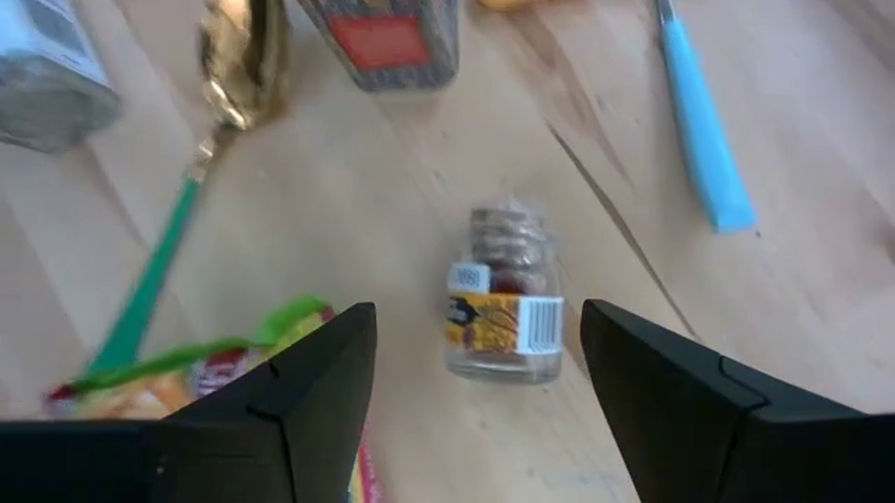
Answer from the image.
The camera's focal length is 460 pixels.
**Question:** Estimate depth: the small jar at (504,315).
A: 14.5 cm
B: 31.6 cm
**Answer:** A

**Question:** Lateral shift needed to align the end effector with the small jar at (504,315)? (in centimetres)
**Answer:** 0.8 cm to the right

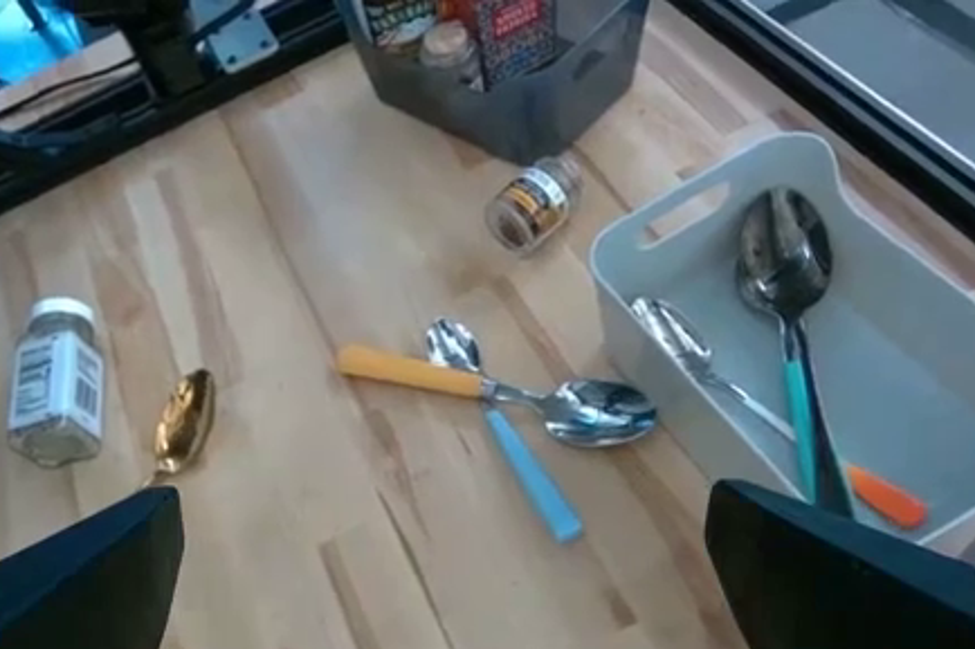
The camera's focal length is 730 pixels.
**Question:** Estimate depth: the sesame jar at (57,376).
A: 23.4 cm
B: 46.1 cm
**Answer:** B

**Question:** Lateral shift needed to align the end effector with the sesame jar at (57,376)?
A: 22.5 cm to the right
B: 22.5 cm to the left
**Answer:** B

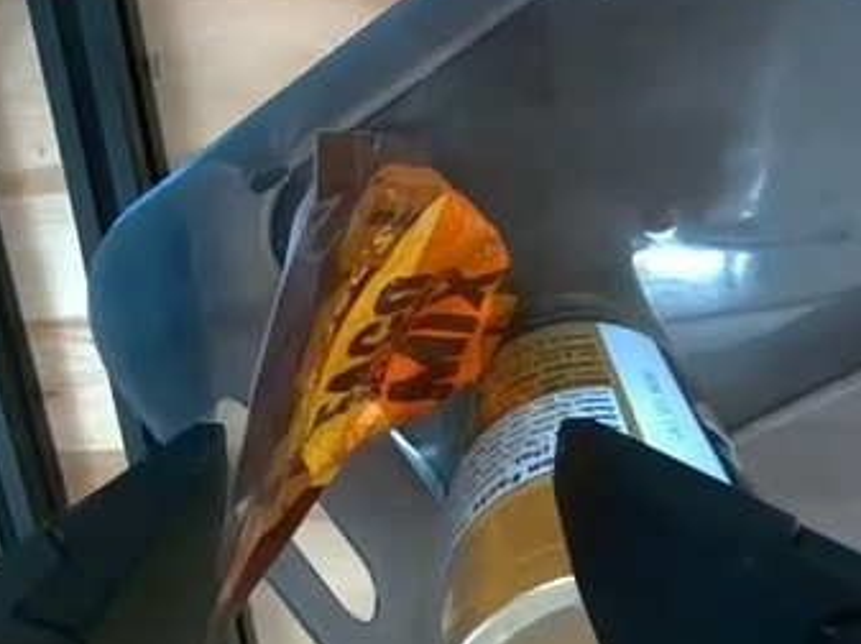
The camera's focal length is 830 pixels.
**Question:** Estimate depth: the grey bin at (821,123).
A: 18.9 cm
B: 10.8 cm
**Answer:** A

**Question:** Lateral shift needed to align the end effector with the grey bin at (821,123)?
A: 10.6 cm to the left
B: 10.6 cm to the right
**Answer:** B

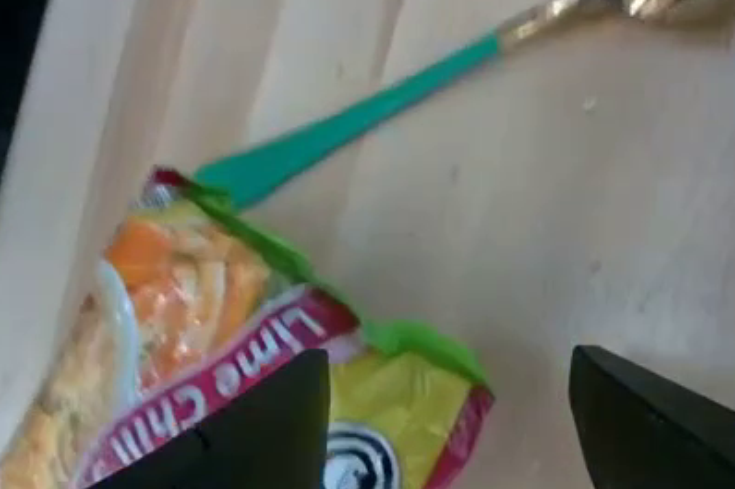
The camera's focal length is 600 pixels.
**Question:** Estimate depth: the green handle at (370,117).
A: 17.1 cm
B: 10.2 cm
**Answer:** A

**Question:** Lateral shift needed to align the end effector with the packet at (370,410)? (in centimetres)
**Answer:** 1.8 cm to the left

